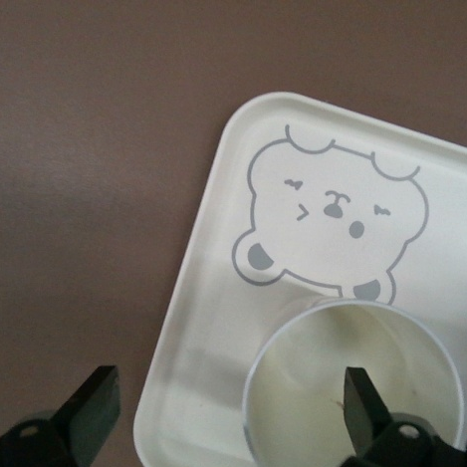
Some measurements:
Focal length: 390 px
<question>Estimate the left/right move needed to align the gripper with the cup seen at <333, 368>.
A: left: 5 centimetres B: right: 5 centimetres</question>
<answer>B</answer>
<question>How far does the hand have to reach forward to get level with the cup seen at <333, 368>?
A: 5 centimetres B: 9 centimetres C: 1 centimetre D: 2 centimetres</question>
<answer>A</answer>
